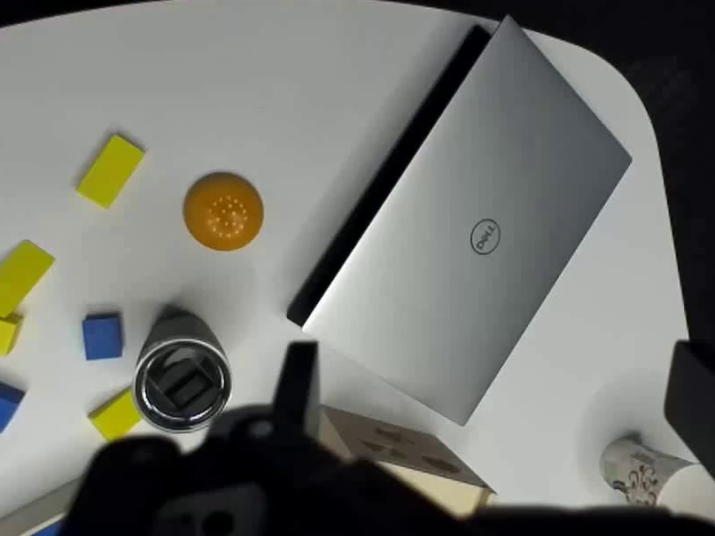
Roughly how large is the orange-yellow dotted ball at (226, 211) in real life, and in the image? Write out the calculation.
Physical span ≈ 6.9 cm
Endpoints: (184, 211), (262, 211)
Span in pixels = 262 − 184 = 78 px
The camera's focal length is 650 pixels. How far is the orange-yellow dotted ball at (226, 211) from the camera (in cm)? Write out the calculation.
Depth = focal length × physical span / span in pixels = 650 × 6.9 / 78 = 57.5 cm
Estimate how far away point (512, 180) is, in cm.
63.8
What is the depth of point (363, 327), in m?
0.609
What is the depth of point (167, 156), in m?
0.577
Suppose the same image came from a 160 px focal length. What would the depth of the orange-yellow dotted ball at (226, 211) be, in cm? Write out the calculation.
Depth = focal length × physical span / span in pixels = 160 × 6.9 / 78 = 14.2 cm
